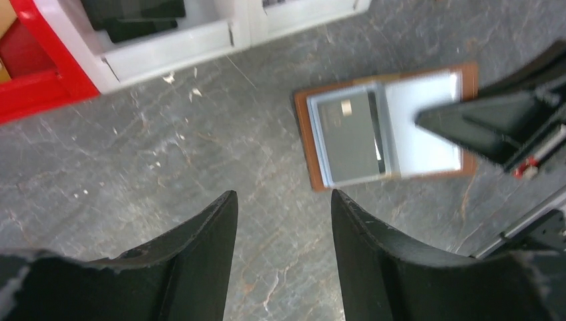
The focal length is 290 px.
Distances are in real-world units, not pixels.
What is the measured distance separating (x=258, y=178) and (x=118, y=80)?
144 mm

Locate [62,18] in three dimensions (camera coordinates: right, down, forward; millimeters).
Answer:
(-127, -81, 161)

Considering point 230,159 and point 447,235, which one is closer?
point 230,159

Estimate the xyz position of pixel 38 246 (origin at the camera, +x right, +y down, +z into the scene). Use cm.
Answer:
(-20.2, 6.9, 23.2)

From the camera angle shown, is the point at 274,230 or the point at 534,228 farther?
the point at 534,228

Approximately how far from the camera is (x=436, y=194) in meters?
0.362

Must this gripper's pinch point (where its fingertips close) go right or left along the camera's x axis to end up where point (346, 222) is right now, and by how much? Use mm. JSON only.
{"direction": "right", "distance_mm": 24}

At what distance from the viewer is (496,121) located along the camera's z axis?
232mm

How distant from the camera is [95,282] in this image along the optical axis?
0.043 meters

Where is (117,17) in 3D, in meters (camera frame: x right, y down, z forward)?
(-0.137, -0.115, 0.229)

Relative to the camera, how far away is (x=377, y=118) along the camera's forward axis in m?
0.266

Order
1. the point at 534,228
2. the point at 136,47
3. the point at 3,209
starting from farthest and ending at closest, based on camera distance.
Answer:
the point at 534,228
the point at 3,209
the point at 136,47

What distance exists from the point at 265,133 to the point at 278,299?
0.176 metres

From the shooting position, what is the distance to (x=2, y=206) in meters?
0.222

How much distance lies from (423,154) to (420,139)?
0.045 feet

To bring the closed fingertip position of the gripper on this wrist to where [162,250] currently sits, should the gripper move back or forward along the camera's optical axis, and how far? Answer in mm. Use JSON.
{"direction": "back", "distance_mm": 73}

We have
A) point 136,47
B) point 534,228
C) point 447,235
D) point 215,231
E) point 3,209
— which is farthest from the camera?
point 534,228

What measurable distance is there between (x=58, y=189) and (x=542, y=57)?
0.404 meters

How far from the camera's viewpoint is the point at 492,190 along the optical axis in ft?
1.298

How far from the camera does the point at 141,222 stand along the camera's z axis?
255 millimetres

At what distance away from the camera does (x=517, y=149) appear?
9.07 inches

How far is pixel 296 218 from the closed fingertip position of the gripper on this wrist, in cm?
16.1

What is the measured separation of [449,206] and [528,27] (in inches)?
10.42

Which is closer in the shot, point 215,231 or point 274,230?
point 215,231

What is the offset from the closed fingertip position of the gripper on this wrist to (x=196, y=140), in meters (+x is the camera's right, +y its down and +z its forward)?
(-0.082, -0.037, 0.113)

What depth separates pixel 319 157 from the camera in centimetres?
29.0

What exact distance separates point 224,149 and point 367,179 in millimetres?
144
